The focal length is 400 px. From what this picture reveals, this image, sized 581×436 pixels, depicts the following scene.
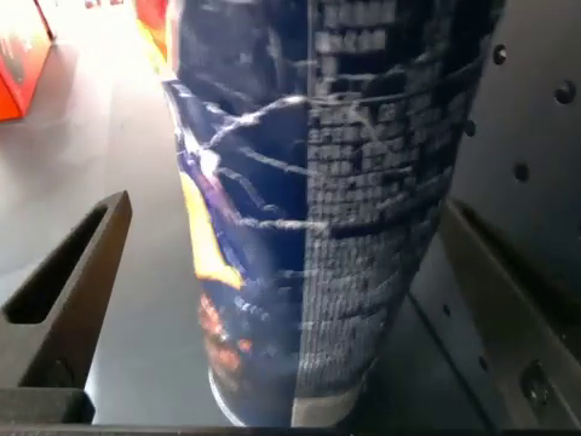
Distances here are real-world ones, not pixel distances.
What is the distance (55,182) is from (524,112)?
30.3cm

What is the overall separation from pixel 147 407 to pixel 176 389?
0.015 meters

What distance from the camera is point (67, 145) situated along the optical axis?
0.323 meters

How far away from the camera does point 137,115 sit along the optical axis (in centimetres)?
35.8

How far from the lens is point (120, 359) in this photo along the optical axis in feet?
0.637

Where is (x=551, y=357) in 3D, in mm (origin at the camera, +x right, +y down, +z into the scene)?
(49, 26, 78)

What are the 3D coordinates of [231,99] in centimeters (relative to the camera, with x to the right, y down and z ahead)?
(-0.9, -1.9, 6.2)

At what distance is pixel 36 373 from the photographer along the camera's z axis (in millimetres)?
65

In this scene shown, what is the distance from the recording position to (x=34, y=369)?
0.065 meters

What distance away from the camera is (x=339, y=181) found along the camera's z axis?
2.72 inches

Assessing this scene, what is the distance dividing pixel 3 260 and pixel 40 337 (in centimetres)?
21.4

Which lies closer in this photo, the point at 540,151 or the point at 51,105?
the point at 540,151

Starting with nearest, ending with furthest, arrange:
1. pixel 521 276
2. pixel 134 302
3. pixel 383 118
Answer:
pixel 383 118
pixel 521 276
pixel 134 302

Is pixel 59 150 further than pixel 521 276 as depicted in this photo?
Yes

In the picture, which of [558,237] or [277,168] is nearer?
[277,168]

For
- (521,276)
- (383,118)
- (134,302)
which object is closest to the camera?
(383,118)

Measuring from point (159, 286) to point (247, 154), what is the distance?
0.185 m

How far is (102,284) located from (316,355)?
0.057 metres

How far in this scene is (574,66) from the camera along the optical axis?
9.6 cm

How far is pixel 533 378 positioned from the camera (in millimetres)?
84

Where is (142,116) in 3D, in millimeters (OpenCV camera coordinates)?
(-139, -94, 356)

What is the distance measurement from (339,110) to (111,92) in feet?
1.287

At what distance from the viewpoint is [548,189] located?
0.361ft
